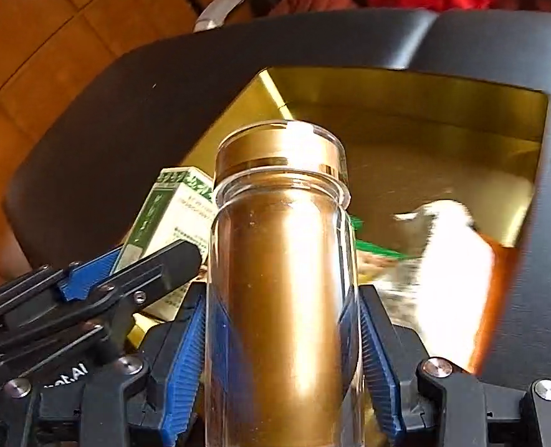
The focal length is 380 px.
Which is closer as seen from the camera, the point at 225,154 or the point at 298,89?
the point at 225,154

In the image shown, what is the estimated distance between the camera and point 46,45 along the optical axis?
0.933 metres

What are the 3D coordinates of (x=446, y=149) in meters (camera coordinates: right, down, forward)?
(0.136, -0.057, 0.279)

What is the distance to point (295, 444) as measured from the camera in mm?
81

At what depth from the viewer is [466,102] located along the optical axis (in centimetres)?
25.7

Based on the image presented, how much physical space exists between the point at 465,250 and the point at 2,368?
0.198 metres

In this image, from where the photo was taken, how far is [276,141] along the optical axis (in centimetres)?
11.1

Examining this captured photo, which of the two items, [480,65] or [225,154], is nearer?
[225,154]

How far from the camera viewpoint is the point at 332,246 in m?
0.104

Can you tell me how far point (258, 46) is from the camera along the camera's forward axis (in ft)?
1.813

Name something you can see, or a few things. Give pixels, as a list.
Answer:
- clear glass jar (282, 316)

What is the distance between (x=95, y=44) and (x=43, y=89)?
231 millimetres

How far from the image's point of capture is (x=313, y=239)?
4.01 inches

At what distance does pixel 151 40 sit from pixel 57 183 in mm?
825

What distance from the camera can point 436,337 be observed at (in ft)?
0.495

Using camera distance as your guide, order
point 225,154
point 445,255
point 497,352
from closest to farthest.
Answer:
1. point 225,154
2. point 445,255
3. point 497,352

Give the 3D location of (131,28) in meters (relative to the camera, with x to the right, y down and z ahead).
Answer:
(-0.504, -0.662, 1.134)

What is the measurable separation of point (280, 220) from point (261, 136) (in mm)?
27
